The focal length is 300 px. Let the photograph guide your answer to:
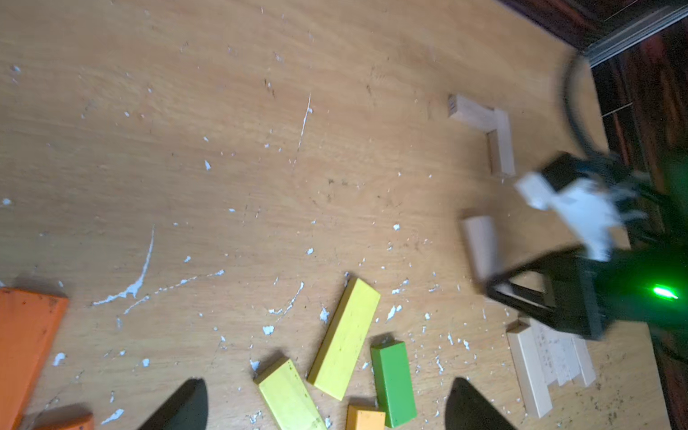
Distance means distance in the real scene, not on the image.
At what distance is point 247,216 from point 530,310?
0.28 metres

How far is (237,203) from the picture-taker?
0.788ft

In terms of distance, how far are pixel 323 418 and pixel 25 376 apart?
0.641 feet

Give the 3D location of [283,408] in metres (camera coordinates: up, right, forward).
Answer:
(-0.132, -0.045, 0.214)

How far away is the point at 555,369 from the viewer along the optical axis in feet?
1.29

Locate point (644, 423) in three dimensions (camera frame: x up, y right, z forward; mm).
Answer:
(-303, 461, 504)

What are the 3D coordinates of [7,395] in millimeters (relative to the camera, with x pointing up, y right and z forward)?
(-89, -178, 144)

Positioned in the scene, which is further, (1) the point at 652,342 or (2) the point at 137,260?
(1) the point at 652,342

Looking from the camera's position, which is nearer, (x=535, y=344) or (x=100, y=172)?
(x=100, y=172)

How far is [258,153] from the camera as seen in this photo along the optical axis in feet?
0.85

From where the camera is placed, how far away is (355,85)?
1.100 feet

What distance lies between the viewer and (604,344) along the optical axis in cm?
49.2

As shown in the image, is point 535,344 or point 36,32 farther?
point 535,344

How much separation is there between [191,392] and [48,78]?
0.760 ft

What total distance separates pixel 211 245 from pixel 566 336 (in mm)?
457

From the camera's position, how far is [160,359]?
0.628 feet

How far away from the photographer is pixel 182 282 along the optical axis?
20.7 cm

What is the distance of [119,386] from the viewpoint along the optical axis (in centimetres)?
17.7

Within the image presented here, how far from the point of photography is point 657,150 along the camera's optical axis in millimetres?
646

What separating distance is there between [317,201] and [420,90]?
0.21m

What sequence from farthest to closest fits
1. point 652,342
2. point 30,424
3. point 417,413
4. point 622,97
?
point 622,97, point 652,342, point 417,413, point 30,424

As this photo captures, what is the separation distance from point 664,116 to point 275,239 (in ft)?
2.63

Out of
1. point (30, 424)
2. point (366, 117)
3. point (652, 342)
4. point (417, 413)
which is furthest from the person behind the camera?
point (652, 342)
